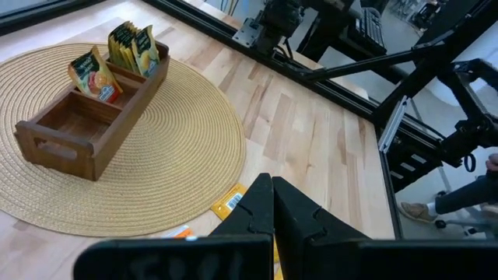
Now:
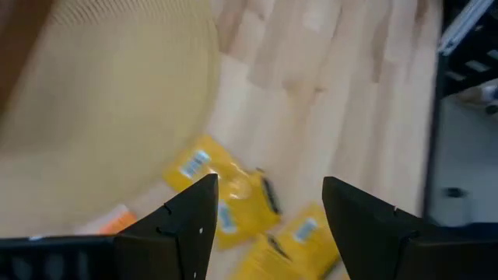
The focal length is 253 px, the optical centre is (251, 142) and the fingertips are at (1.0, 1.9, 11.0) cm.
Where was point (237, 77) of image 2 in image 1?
[257, 152]
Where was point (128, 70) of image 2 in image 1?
[189, 141]
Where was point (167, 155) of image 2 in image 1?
[214, 195]
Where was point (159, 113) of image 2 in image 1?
[209, 168]
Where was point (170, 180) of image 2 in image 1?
[216, 210]
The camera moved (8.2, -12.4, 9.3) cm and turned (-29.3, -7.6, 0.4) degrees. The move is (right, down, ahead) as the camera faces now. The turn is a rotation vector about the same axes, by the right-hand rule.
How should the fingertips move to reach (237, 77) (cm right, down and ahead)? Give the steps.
In image 1: (257, 152)
Lens distortion: small
With the camera's turn undone = (257, 152) rotated by (29.3, 7.6, -0.4) degrees = (294, 12)
Shift in y = 12 - 77 = -65 px
Pixels from centre = 12 - 142 = -130 px
Depth = (focal length * move down - pixels from centre * move ahead) / shift = (253 * (-12.4) - (-130) * 9.3) / (-65) = (-3137.2 - (-1209)) / (-65) = -1928.2 / (-65) = 29.7 cm
Right of the camera = (x - centre x) * depth / focal length = (237 - 251) * 29.7 / 253 = -1.6 cm
Down from the camera = (y - centre y) * depth / focal length = (77 - 142) * 29.7 / 253 = -7.6 cm
From the fingertips = (right, down, depth) - fingertips = (-1.6, -7.6, 29.7) - (1.0, 1.9, 11.0) = (-2.6, -9.5, 18.7) cm
Between the fingers? no
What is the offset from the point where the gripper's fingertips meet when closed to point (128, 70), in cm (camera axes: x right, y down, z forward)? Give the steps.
In image 1: (189, 141)
Lens distortion: small
With the camera's turn undone = (189, 141) rotated by (29.3, 7.6, -0.4) degrees = (217, 1)
Shift in x = 217 - 128 = 89 px
Pixels from centre = 217 - 251 = -34 px
Depth = (focal length * move right - pixels from centre * move ahead) / shift = (253 * 8.2 - (-34) * 9.3) / 89 = (2074.6 - (-316.2)) / 89 = 2390.8 / 89 = 26.9 cm
Right of the camera = (x - centre x) * depth / focal length = (128 - 251) * 26.9 / 253 = -13.1 cm
Down from the camera = (y - centre y) * depth / focal length = (70 - 142) * 26.9 / 253 = -7.7 cm
From the fingertips = (right, down, depth) - fingertips = (-13.1, -7.7, 26.9) - (1.0, 1.9, 11.0) = (-14.1, -9.6, 15.9) cm
Between the fingers? no
